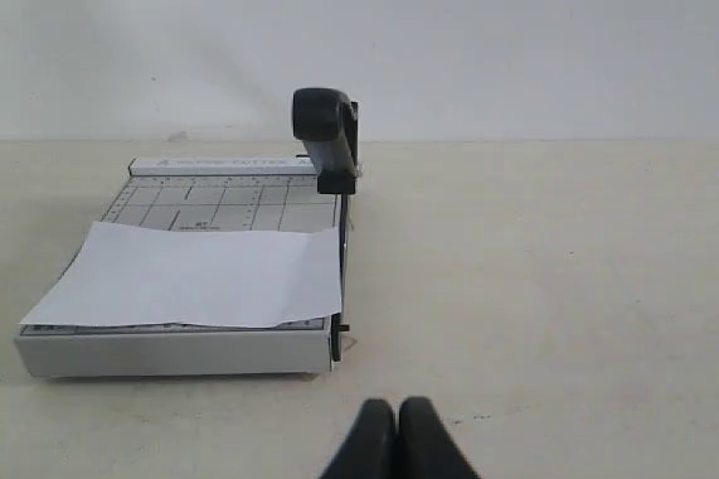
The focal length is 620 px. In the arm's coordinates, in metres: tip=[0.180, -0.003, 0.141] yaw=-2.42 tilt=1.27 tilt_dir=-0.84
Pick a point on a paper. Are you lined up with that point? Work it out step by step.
Paper: pixel (189, 277)
Where the gripper would land if it went straight down: below the picture
Offset right in the picture ~ -0.134 m
Offset up in the picture ~ 0.243 m
Picture right, in the arm's axes = (cos(yaw), sin(yaw)) = (cos(-2.42), sin(-2.42)) = (-0.751, -0.661)
Picture up, in the arm's axes = (-sin(yaw), cos(yaw)) = (0.661, -0.751)
Move = offset right * picture right + offset up * picture up = -0.134 * (-0.751, -0.661) + 0.243 * (0.661, -0.751) = (0.261, -0.094) m
Goal = tip + move = (0.180, -0.003) + (0.261, -0.094) = (0.441, -0.097) m
Distance to move = sqrt(0.261**2 + (-0.094)**2) = 0.277 m
Lined up (within 0.02 m)? 0.277 >= 0.02, so no
